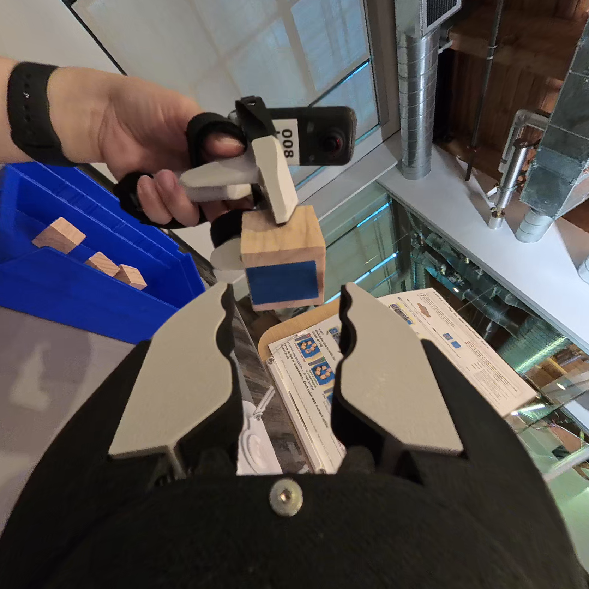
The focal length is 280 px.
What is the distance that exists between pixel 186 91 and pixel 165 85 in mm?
165

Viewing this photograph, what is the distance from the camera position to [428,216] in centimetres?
310.3

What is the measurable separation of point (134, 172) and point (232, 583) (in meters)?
0.240

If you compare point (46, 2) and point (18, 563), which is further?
point (46, 2)

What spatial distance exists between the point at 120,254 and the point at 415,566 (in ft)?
1.959

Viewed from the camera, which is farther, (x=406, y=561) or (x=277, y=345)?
(x=277, y=345)

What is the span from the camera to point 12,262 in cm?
25.7

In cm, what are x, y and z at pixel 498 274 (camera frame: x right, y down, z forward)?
(185.2, -18.4, 261.8)

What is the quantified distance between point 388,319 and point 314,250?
0.047 meters

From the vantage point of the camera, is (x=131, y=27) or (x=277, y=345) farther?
(x=131, y=27)

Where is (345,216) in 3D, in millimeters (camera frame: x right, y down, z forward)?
(669, -1043, 3807)

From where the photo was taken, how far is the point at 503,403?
0.481m

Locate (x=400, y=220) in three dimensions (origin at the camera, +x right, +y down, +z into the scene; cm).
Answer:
(176.6, -126.0, 483.1)

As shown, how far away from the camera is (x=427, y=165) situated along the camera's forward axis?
10.538ft

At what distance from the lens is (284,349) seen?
0.531 meters

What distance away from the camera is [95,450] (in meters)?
0.060

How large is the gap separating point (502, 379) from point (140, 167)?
635 mm

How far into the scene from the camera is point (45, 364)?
300 mm

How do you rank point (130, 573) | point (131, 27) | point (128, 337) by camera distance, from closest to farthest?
point (130, 573) → point (128, 337) → point (131, 27)

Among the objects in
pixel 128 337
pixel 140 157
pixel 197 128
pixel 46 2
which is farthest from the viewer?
pixel 46 2

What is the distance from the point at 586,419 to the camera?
110.65 inches

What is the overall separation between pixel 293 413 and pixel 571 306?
2.892 m

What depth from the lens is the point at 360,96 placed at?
315.1cm
